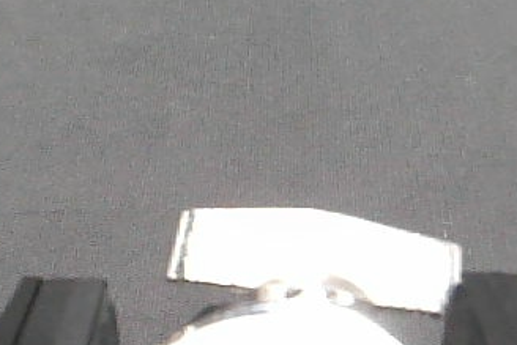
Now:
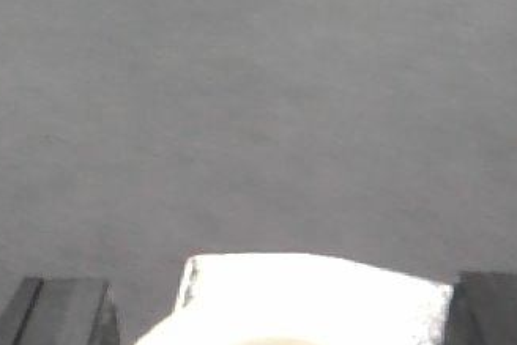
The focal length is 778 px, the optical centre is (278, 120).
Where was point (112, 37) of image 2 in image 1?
[215, 169]
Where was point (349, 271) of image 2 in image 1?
moved
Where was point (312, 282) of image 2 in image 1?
moved
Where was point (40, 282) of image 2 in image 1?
on the gripper
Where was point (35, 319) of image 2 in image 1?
on the gripper
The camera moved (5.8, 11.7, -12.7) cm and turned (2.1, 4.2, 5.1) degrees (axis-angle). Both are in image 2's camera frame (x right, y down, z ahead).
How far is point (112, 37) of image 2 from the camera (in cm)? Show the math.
In image 1: (215, 169)
Lens distortion: small
With the camera's turn undone = (215, 169) rotated by (-2.1, -4.2, -5.1) degrees = (163, 206)
Parallax in y = 206 - 37 = 169 px
Pixels from centre = 206 - 120 = 86 px
Depth = (focal length × move down - pixels from centre × move ahead) / parallax = (778 × 11.7 - 86 × (-12.7)) / 169 = (9102.6 - (-1092.2)) / 169 = 10194.8 / 169 = 60.3 cm
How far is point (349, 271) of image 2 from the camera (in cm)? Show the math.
In image 1: it moved, so can't triangulate
Depth by eye ≈ 11.5 cm
